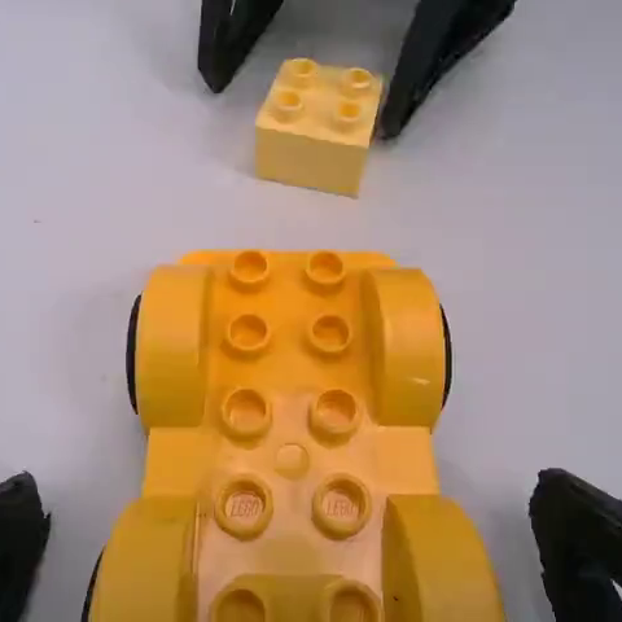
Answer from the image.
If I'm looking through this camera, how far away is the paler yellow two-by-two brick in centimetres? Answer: 14.2
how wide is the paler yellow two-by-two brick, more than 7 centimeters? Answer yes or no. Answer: no
